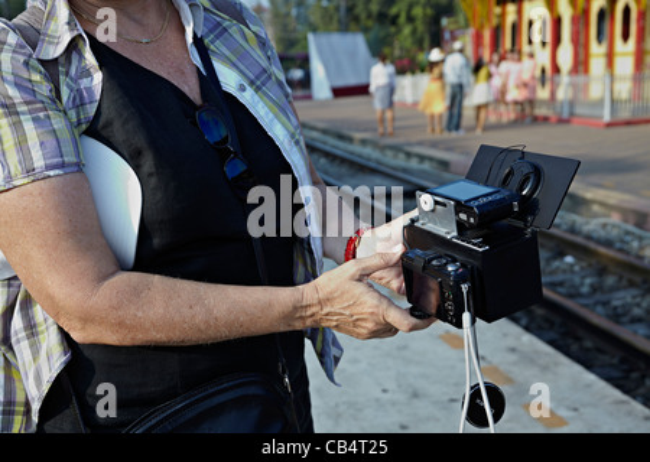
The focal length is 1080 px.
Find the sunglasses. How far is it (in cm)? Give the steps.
Location: (226, 150)
Edges: (202, 106), (247, 194)
Size in the image = √((247 − 202)² + (194 − 106)²) = 99 px
Physical size ≈ 13.2 cm
Depth = focal length × physical size ÷ size in the image = 1080 × 13.2 ÷ 99 = 144.0 cm
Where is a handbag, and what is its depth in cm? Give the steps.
Location: (224, 409)
Edges: (124, 430), (291, 402)
Size in the image = √((291 − 124)² + (430 − 402)²) = 169 px
Physical size ≈ 22.3 cm
Depth = focal length × physical size ÷ size in the image = 1080 × 22.3 ÷ 169 = 142.5 cm
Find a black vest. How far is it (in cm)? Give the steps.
Location: (181, 234)
Edges: (172, 84), (187, 390)
Size in the image = √((187 − 172)² + (390 − 84)²) = 306 px
Physical size ≈ 40.1 cm
Depth = focal length × physical size ÷ size in the image = 1080 × 40.1 ÷ 306 = 141.5 cm
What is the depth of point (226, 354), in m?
1.461
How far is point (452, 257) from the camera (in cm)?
132.9
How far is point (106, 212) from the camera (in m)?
1.365
